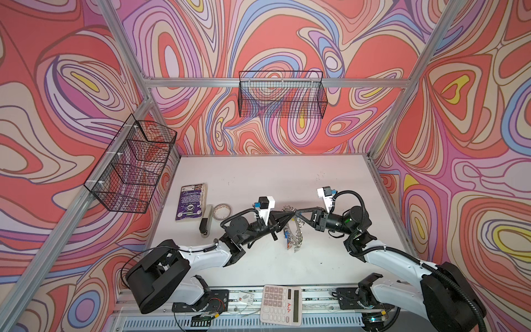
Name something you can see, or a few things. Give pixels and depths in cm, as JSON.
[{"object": "white pink calculator", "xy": [280, 305], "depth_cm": 72.0}, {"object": "black stapler", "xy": [204, 227], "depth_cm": 86.5}, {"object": "purple book", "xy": [191, 206], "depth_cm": 97.5}]
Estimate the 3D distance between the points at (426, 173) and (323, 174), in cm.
46.0
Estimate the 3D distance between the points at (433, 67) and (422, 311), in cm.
89.3
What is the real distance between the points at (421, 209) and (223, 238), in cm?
84.9
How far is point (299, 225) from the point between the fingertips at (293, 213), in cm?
4.6
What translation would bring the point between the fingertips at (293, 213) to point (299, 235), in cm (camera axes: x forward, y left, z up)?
-0.8, -1.9, -7.6
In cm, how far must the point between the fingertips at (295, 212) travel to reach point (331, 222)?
12.3
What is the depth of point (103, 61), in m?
0.708
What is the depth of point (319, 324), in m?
0.708
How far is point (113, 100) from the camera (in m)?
0.754
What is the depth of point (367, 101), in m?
1.034
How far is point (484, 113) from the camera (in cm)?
62.4
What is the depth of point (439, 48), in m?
0.804
